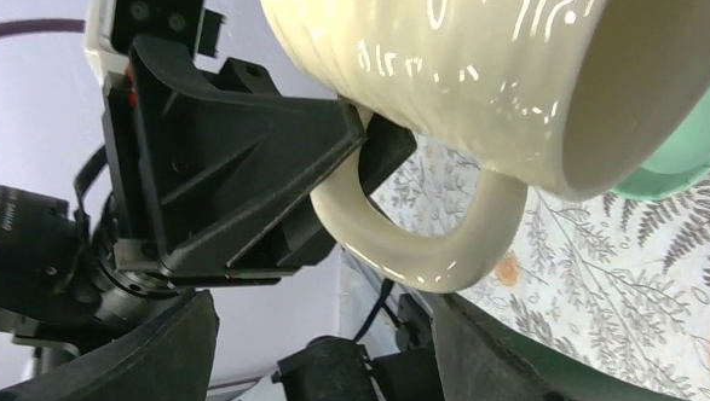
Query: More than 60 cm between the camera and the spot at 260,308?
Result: yes
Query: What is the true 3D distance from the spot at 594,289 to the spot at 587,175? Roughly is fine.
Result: ~22 cm
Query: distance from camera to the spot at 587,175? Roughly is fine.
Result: ~11 cm
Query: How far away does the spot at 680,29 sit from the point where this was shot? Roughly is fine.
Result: ~12 cm
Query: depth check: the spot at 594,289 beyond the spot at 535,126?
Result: yes
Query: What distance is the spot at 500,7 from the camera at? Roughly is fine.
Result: ~8 cm
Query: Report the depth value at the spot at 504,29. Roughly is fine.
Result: ~9 cm
